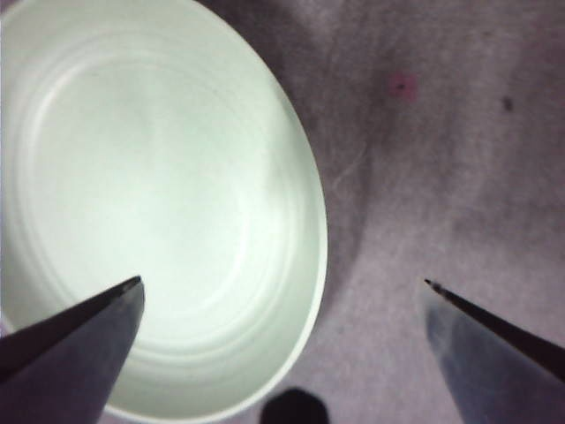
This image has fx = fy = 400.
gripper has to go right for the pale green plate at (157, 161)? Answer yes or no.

No

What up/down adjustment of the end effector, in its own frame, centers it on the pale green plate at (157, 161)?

Up: 2.4 cm

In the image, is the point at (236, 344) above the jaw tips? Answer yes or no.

No

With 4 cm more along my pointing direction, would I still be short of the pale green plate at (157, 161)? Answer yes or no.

Yes

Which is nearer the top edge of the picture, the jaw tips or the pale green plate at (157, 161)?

The pale green plate at (157, 161)

